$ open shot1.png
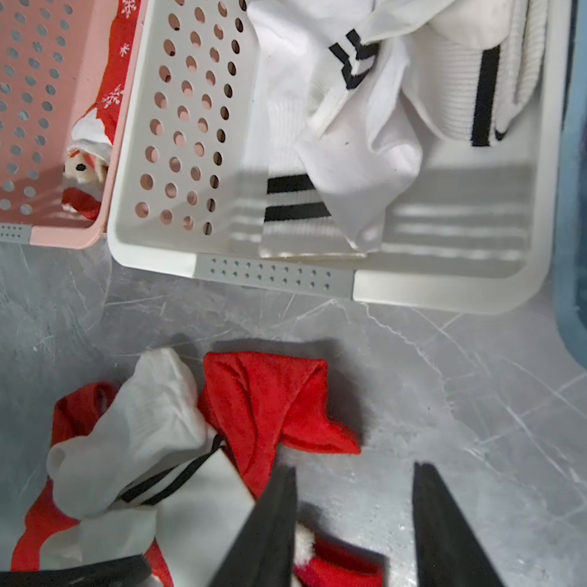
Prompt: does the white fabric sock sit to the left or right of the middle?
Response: left

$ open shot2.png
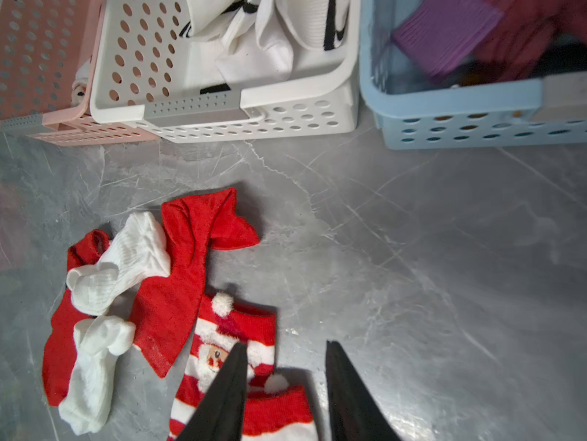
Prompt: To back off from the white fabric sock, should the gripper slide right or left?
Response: right

